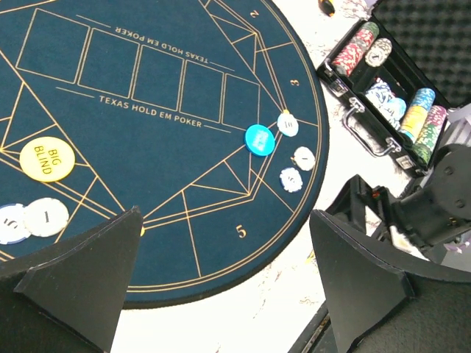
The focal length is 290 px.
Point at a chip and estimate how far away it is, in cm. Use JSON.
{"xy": [46, 215], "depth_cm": 29.6}
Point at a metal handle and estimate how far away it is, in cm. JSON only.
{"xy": [357, 107], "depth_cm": 52.1}
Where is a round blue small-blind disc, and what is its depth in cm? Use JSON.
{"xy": [259, 137], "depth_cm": 43.5}
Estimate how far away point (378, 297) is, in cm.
7.8
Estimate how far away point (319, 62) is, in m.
0.556
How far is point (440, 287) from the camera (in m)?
0.055
